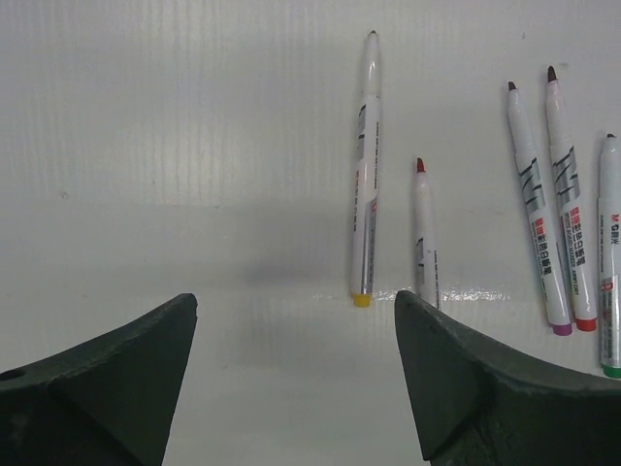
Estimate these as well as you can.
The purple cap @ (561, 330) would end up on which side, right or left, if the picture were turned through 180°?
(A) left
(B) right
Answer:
A
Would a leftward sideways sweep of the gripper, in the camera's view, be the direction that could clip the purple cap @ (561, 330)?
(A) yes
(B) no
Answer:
B
